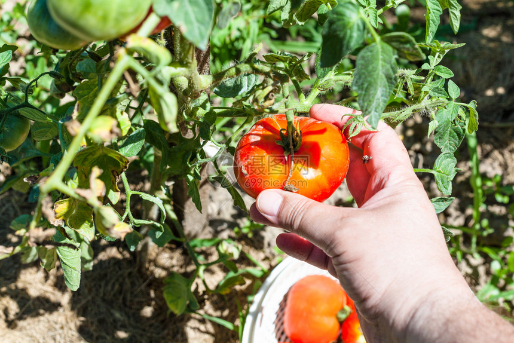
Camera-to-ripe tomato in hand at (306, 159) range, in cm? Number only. 40.1
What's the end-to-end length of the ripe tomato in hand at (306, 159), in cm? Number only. 9.2
